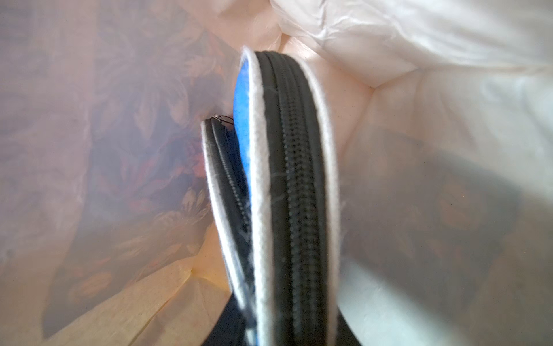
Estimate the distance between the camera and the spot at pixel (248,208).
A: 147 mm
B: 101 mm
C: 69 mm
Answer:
C: 69 mm
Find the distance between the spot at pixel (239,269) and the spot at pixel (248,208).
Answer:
18 mm.
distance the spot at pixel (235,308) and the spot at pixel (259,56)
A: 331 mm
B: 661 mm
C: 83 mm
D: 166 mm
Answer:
C: 83 mm
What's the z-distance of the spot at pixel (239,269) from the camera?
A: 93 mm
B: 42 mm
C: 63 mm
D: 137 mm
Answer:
C: 63 mm
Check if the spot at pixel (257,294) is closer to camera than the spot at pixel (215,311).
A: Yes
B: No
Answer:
A: Yes
